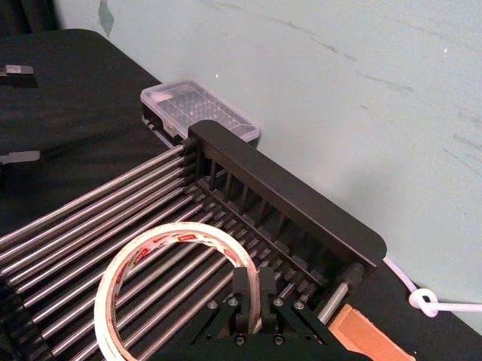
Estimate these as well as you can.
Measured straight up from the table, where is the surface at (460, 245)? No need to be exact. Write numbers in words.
Seven centimetres.

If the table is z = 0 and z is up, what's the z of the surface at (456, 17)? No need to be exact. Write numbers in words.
Twenty-three centimetres.

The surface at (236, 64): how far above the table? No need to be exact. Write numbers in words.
Eleven centimetres.

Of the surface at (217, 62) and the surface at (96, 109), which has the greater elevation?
The surface at (217, 62).

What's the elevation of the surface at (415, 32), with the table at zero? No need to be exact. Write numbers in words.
Twenty-one centimetres.

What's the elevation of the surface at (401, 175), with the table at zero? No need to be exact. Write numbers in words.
Ten centimetres.

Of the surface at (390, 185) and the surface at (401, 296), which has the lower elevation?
The surface at (401, 296).

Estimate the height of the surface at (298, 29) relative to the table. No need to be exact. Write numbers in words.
Eighteen centimetres.

